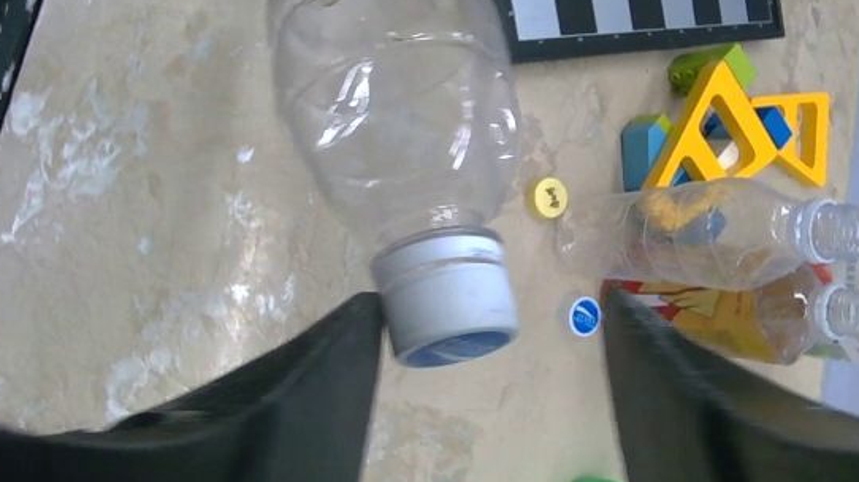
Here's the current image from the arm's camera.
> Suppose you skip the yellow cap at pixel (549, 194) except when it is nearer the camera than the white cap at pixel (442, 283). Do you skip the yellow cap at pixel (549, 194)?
Yes.
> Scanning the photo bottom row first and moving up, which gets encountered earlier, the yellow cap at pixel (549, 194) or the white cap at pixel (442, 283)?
The white cap.
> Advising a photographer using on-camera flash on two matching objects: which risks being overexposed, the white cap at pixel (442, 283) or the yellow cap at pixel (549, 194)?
The white cap.
